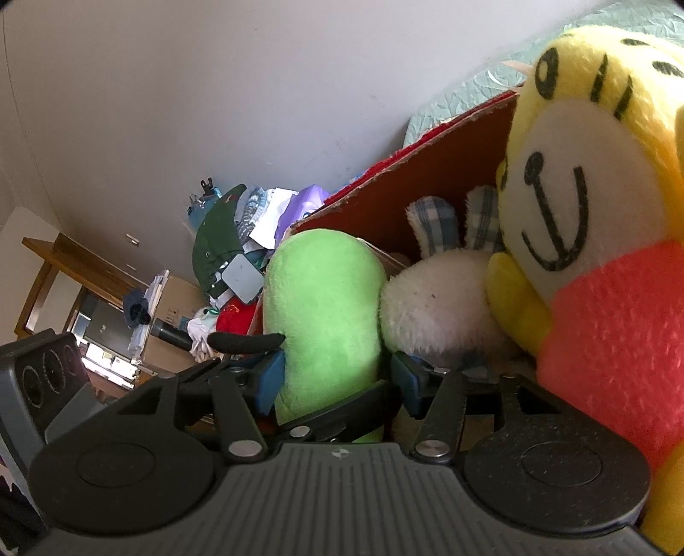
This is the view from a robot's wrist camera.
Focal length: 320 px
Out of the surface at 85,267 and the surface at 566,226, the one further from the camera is the surface at 85,267.
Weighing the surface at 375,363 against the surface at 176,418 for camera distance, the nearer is the surface at 176,418.
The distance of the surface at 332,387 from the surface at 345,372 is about 0.8 centimeters.
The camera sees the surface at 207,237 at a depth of 65.9 centimeters.
